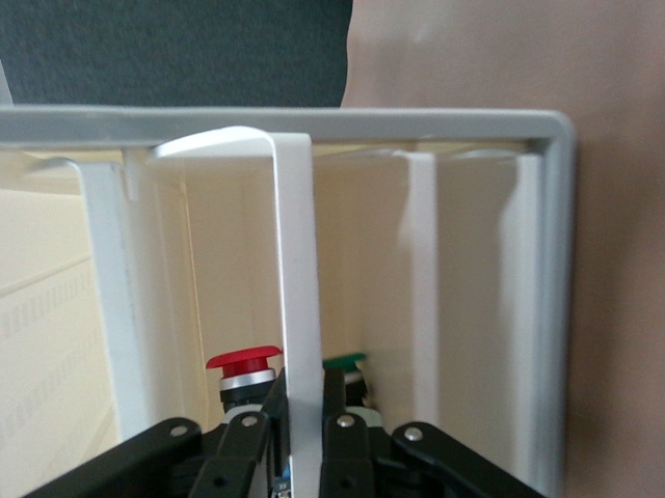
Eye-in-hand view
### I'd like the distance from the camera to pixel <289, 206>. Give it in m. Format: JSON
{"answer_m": 0.130}

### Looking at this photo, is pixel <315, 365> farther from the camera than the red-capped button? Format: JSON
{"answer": false}

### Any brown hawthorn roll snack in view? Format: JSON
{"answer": false}

